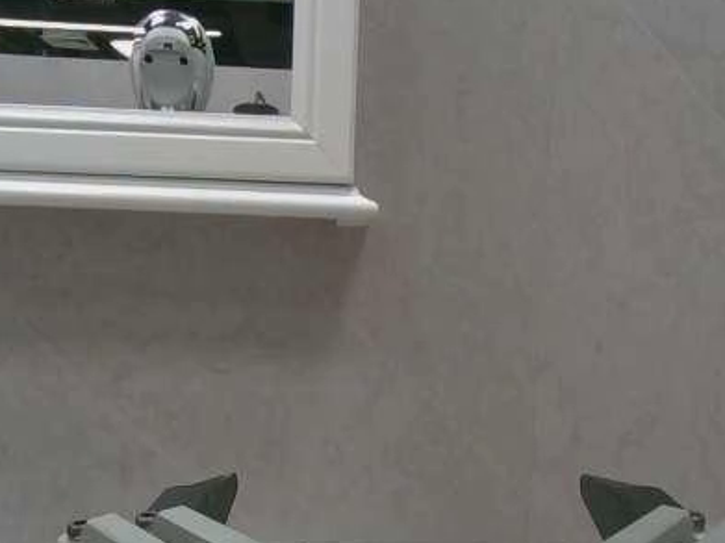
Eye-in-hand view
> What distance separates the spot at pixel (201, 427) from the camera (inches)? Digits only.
25.8
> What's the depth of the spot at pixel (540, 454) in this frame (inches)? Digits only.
26.1
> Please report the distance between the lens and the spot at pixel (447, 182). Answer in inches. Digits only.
26.1
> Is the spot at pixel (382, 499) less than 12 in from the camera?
No.
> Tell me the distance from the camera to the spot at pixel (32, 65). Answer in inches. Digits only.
23.5
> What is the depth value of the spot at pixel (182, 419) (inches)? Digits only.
25.8
